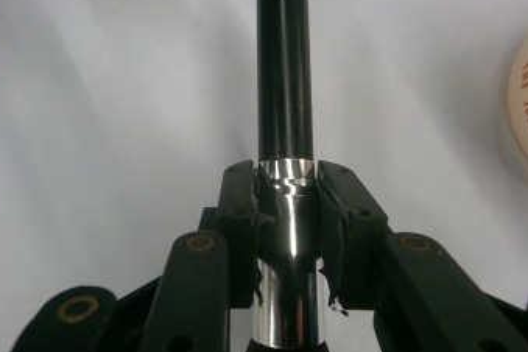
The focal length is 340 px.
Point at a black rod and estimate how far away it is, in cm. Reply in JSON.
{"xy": [284, 59], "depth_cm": 9.5}
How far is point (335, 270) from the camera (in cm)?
8.1
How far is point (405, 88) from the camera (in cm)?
16.5
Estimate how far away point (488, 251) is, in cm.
15.4
